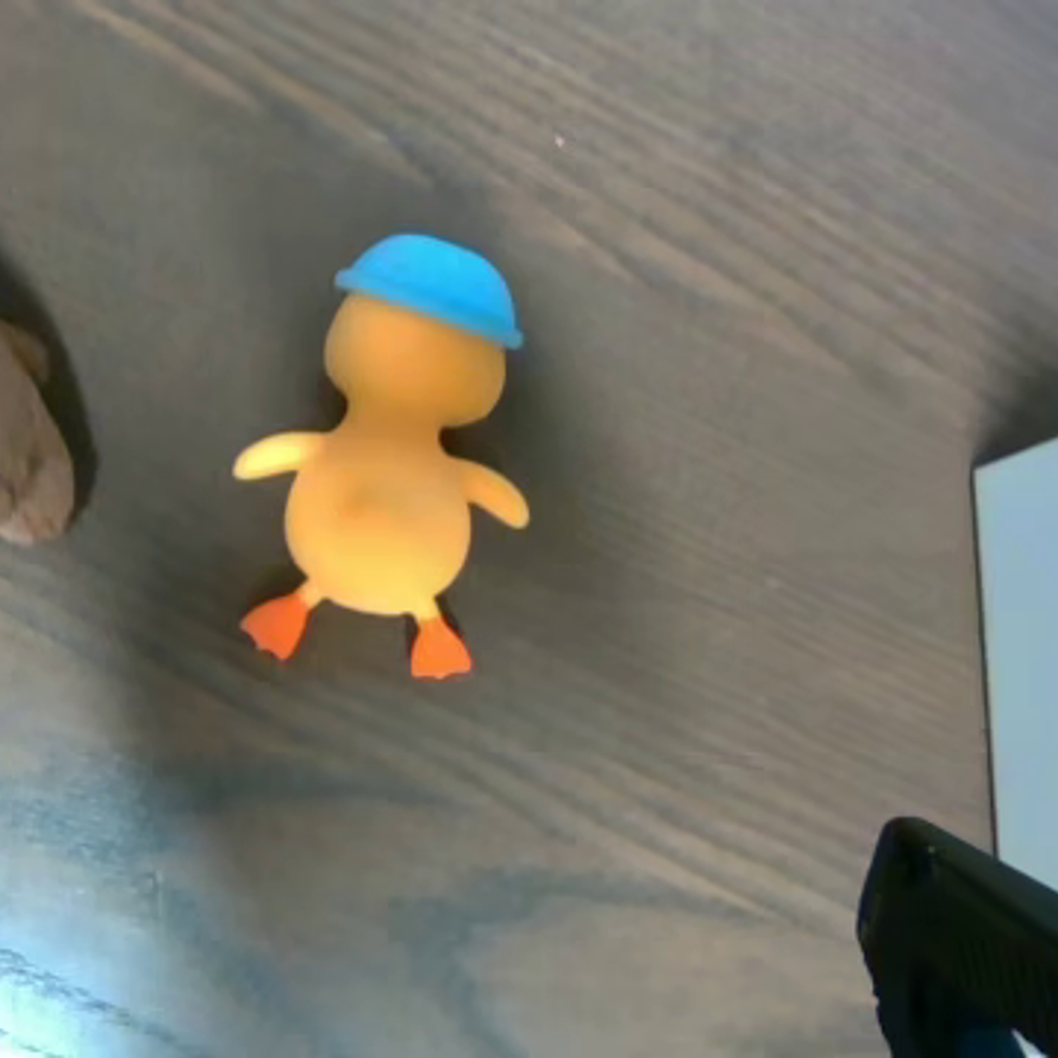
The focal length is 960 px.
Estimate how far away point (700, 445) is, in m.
0.312
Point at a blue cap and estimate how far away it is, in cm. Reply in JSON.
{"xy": [424, 274], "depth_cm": 24.9}
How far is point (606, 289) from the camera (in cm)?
31.8
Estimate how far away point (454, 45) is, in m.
0.328
